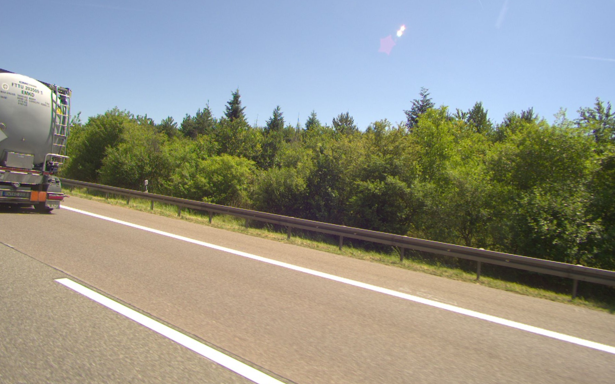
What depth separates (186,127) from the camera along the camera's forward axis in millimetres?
67467

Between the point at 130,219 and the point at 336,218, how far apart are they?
26.1 feet

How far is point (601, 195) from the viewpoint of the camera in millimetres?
10300

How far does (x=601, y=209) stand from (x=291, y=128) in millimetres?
51076

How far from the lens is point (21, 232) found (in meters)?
7.53

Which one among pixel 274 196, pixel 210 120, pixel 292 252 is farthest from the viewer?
pixel 210 120

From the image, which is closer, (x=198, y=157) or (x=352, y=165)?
(x=352, y=165)

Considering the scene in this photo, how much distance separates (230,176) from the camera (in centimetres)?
1878

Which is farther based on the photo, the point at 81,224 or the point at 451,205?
the point at 451,205

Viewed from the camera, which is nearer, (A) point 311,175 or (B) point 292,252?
(B) point 292,252

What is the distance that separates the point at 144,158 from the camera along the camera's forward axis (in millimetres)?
21972

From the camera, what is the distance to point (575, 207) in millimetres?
9691

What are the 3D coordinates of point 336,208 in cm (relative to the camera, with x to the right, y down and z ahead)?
(121, 65, 1408)

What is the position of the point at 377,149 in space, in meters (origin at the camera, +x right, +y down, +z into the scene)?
(2.97, -1.75, 14.43)

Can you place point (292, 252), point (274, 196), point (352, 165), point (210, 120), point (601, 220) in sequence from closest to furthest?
1. point (292, 252)
2. point (601, 220)
3. point (352, 165)
4. point (274, 196)
5. point (210, 120)

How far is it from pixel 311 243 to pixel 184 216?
8.08m

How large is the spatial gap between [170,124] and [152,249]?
53.9 m

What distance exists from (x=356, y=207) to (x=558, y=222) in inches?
258

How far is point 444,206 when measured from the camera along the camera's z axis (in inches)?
472

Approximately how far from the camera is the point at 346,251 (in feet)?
35.7

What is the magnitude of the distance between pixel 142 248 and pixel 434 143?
1100 cm

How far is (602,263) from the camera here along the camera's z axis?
930 centimetres

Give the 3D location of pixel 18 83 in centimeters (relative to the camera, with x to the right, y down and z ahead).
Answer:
(-741, -269, 874)
